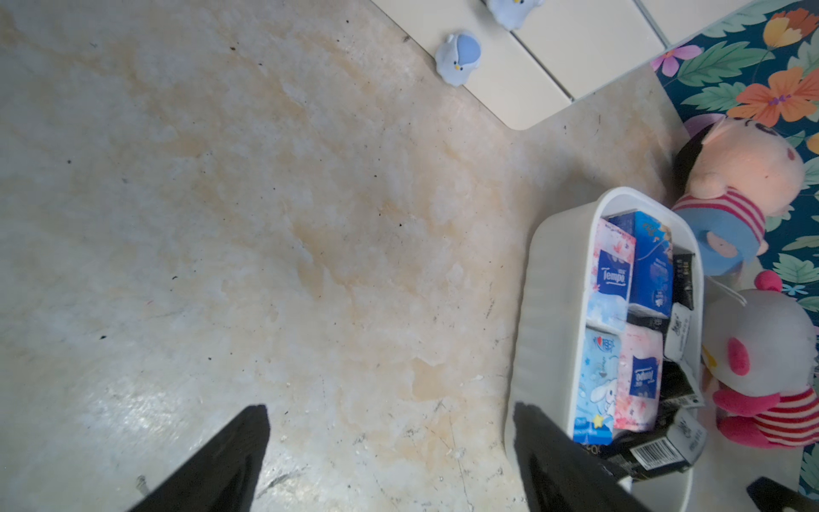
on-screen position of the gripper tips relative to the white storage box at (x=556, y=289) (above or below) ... below
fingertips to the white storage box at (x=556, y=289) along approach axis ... 12 cm
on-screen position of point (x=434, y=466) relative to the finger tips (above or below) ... below
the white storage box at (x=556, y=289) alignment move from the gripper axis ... right: 12 cm; down: 3 cm
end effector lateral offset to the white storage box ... right: 12 cm
